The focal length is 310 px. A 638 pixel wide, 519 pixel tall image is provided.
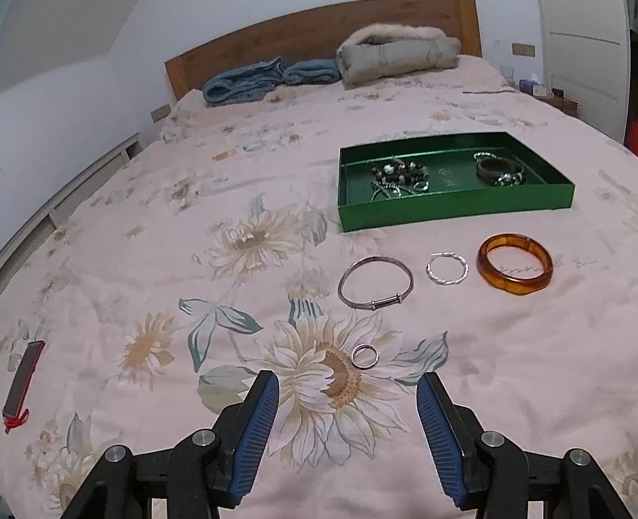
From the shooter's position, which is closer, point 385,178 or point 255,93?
point 385,178

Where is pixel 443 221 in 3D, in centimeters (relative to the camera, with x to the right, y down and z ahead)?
(13.8, -4.4, 32.9)

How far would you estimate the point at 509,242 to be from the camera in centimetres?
27.4

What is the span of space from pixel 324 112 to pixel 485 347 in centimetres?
90.8

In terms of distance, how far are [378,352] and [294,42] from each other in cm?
181.7

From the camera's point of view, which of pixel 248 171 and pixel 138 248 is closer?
pixel 138 248

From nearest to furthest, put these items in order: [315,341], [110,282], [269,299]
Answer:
[315,341], [269,299], [110,282]

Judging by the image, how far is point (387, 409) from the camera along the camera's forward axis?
0.185 meters

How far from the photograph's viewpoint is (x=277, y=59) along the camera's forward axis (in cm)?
131.7

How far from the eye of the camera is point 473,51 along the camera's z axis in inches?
52.64

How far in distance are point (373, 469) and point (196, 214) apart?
47.8cm

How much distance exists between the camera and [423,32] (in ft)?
3.631

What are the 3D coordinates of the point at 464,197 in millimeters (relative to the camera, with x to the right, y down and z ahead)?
(159, -72, 316)

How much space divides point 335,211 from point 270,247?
0.095 m

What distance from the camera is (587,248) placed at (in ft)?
0.790

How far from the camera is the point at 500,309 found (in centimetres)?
22.3

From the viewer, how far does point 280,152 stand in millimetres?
659

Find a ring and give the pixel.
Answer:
(364, 356)
